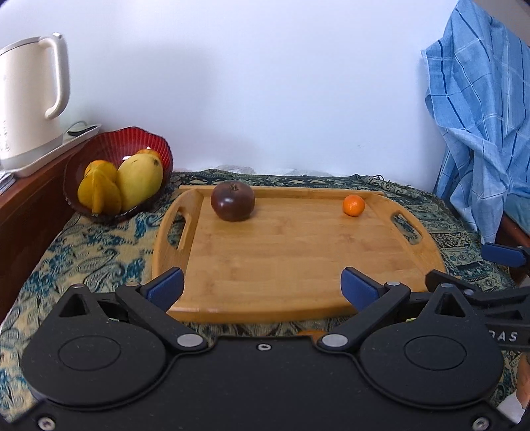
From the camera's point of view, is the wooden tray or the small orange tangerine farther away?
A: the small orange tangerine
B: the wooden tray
A
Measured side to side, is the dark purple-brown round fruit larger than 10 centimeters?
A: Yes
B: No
B
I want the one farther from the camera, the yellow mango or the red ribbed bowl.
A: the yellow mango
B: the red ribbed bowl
B
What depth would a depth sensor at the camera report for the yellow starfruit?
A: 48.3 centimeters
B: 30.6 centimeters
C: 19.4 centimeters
B
